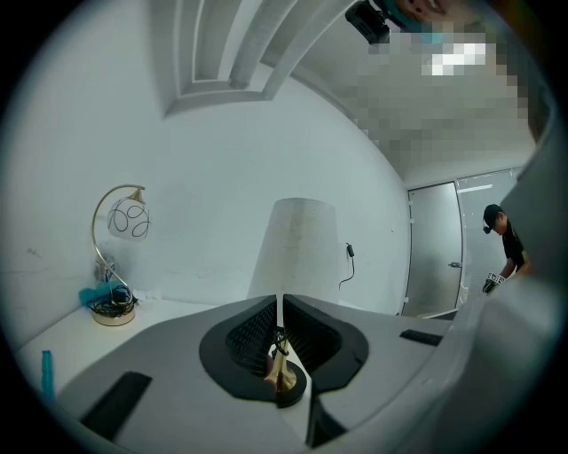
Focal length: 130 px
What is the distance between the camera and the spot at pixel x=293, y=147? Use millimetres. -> about 757 mm
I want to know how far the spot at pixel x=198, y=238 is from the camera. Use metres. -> about 0.525 m
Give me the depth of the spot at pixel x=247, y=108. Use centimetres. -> about 62.1 cm
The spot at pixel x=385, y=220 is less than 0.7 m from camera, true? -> no
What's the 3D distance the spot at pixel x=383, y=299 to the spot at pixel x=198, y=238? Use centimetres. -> about 200.2 cm
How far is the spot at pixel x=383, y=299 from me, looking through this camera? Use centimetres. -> about 132.6 cm
